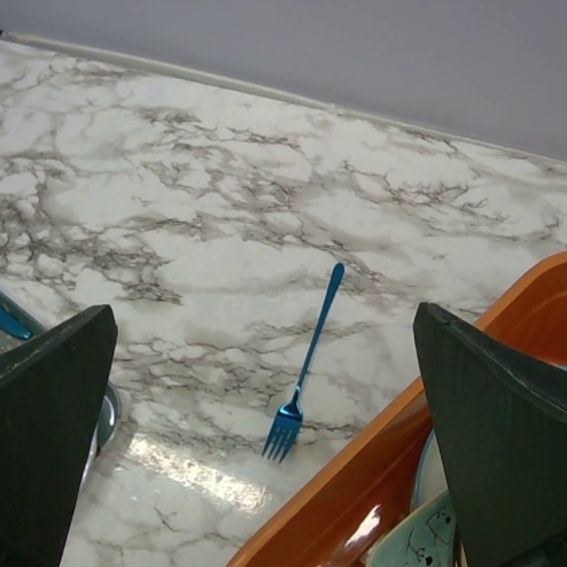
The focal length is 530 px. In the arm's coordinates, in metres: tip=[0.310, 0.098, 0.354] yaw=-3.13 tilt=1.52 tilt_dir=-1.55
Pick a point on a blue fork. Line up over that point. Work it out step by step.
Blue fork: at (290, 416)
Spot straight below the gripper: (302, 528)
Error right in the picture ≈ -0.009 m
Error up in the picture ≈ 0.089 m
Picture right, in the arm's axes = (cos(yaw), sin(yaw)) = (cos(-3.13), sin(-3.13)) = (-1.000, -0.012)
Picture up, in the arm's axes = (-sin(yaw), cos(yaw)) = (0.012, -1.000)
Move = error right × picture right + error up × picture up = -0.009 × (-1.000, -0.012) + 0.089 × (0.012, -1.000) = (0.010, -0.089) m
Goal = tip + move = (0.310, 0.098) + (0.010, -0.089) = (0.320, 0.009) m
Length of the move = √(0.010² + (-0.089)²) = 0.090 m
Lined up to begin with (within 0.02 m)? 0.090 ≥ 0.02, so no
